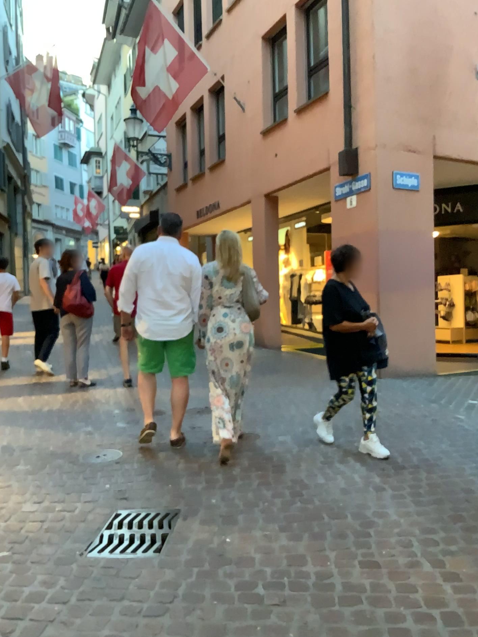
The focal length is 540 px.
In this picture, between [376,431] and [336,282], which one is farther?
[376,431]

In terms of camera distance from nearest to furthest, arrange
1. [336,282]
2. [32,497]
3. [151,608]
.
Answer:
[151,608], [32,497], [336,282]

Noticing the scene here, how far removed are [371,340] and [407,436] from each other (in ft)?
2.77

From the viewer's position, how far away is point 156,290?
399 centimetres

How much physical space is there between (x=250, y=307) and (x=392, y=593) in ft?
7.57

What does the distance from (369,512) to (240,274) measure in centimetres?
191

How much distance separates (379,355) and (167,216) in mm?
1887

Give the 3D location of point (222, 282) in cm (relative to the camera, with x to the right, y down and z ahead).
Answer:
(-12, -27, 407)

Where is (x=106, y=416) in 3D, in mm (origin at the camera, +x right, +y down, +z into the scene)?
(-1188, 876, 4871)

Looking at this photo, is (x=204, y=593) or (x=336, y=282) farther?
(x=336, y=282)

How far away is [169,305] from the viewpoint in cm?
399

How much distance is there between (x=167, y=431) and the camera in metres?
4.13

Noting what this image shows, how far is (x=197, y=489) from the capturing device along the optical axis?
10.8 feet

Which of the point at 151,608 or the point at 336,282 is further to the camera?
the point at 336,282

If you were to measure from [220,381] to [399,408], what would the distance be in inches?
69.9

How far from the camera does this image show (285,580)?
2285 millimetres

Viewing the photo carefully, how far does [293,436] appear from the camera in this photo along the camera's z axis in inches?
166

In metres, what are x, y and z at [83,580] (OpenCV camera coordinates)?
(-0.66, 1.12, 2.33)

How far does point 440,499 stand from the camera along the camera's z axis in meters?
3.01

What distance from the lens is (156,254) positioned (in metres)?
4.00

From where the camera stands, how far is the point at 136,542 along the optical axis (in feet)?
8.64

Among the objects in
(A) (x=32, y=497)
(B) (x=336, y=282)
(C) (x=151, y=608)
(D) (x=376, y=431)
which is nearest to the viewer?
(C) (x=151, y=608)

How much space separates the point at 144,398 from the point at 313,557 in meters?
2.04
